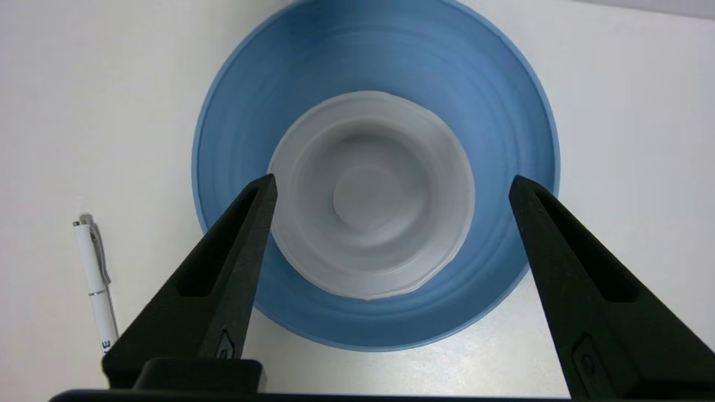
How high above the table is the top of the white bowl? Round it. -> 4 centimeters
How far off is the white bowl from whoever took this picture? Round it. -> 20 centimeters
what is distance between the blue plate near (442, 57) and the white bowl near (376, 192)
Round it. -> 9 centimeters
